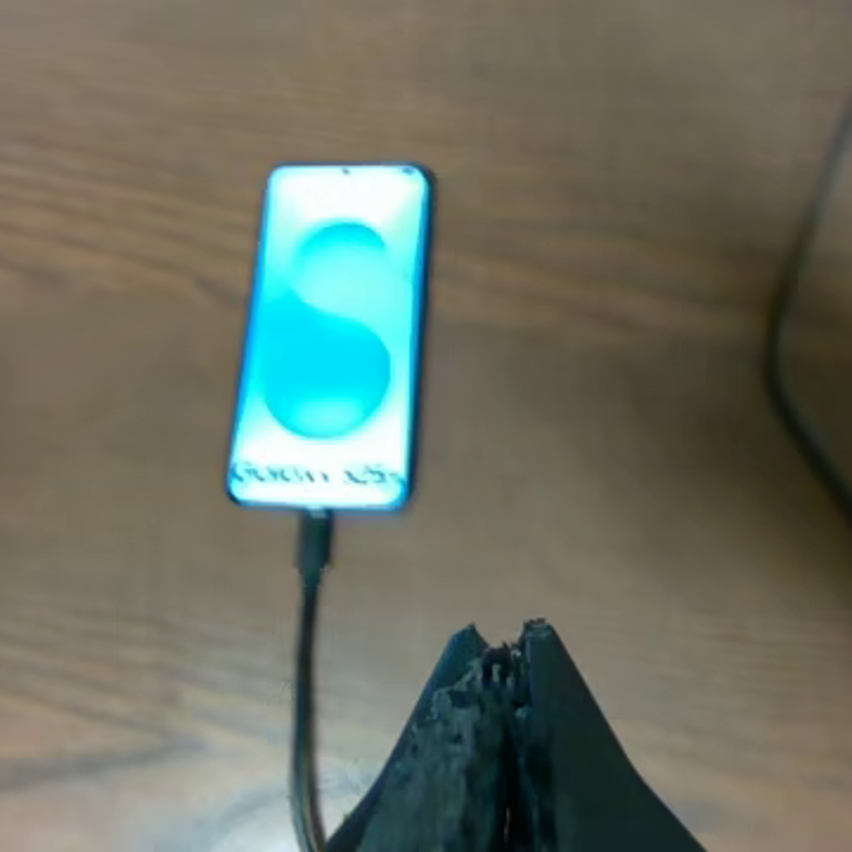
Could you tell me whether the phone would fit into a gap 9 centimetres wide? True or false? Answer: true
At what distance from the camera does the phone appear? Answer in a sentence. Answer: The phone appears at a camera distance of 31.2 centimetres.
